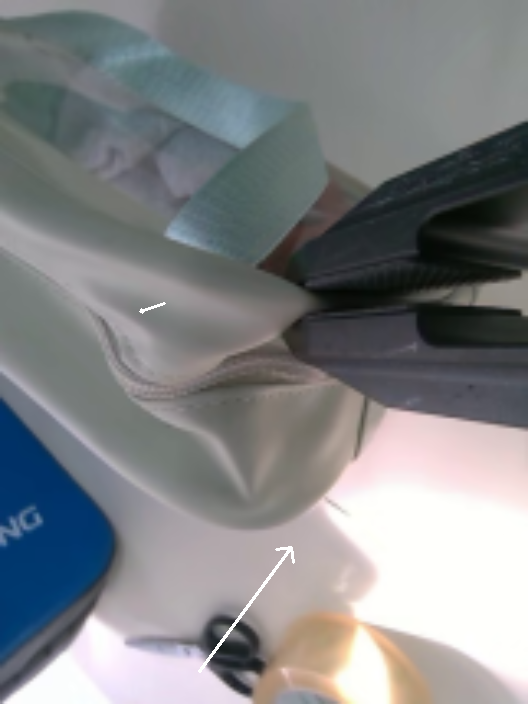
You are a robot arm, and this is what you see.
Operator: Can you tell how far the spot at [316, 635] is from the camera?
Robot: Its depth is about 274 millimetres.
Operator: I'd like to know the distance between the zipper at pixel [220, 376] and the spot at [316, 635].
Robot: About 253 millimetres apart.
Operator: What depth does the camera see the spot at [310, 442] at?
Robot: It's roughly 118 millimetres from the lens.
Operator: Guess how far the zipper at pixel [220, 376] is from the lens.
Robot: The camera is 96 millimetres from the zipper at pixel [220, 376].
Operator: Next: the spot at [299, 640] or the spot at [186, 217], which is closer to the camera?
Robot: Should be the spot at [186, 217].
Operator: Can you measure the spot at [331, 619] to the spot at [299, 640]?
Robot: It's about 24 millimetres.
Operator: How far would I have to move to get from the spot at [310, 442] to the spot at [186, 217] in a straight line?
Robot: roughly 66 millimetres
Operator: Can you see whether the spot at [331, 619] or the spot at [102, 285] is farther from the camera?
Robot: The spot at [331, 619] is deeper.
